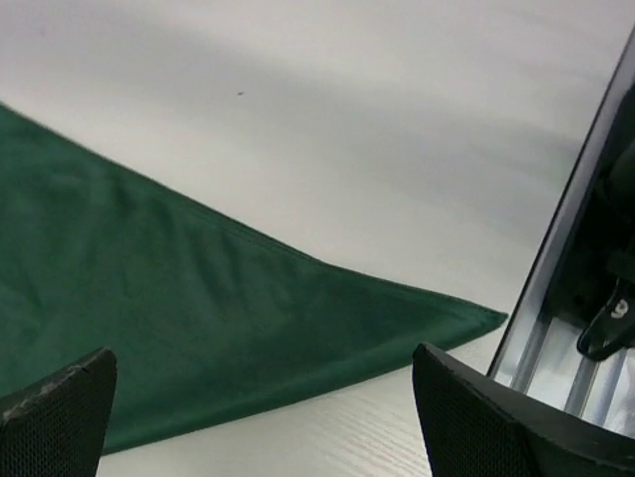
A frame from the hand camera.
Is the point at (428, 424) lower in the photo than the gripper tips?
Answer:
Yes.
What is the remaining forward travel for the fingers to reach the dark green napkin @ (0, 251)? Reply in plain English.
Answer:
160 millimeters along the approach axis.
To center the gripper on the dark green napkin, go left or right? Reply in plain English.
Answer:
Easy: left.
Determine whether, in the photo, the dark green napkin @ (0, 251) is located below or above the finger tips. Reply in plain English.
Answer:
In the photo, the dark green napkin @ (0, 251) is above the finger tips.
